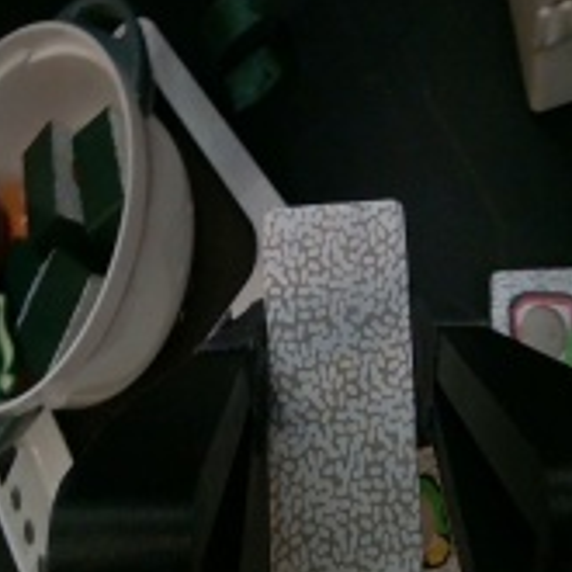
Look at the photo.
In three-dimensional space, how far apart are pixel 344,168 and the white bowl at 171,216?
0.086 m

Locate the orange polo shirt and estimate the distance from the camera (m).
orange polo shirt not found

